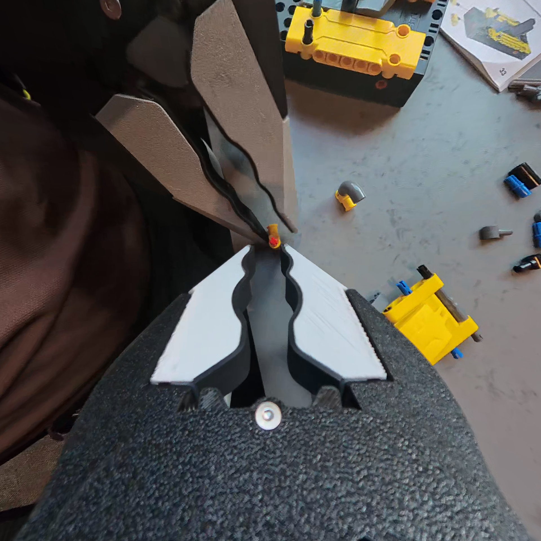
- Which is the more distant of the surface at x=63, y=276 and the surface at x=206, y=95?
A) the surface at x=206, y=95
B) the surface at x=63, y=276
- B) the surface at x=63, y=276
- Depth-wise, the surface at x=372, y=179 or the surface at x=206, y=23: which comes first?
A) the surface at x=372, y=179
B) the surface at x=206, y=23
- B) the surface at x=206, y=23
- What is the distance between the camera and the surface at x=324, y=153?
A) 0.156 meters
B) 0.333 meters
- A) 0.156 meters
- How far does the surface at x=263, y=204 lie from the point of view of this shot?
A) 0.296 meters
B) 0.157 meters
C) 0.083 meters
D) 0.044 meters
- B) 0.157 meters
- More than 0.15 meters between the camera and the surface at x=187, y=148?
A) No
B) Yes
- A) No
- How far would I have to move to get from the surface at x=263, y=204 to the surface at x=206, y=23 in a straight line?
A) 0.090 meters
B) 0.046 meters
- A) 0.090 meters
